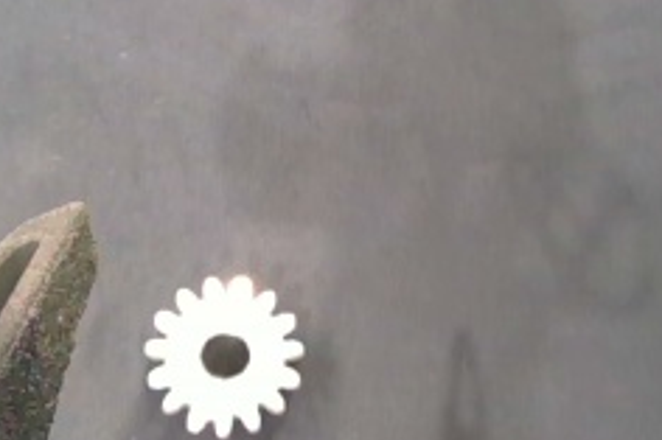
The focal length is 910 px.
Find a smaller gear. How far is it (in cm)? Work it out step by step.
Position in the image: (223, 351)
Edge pixels: (223, 284), (223, 438)
Size in pixels = 438 - 284 = 154 px
True size ≈ 4.9 cm
Depth = focal length * true size / size in pixels = 910 * 4.9 / 154 = 29.0 cm
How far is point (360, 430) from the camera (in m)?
0.326
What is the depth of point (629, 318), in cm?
34.1
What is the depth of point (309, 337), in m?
0.326
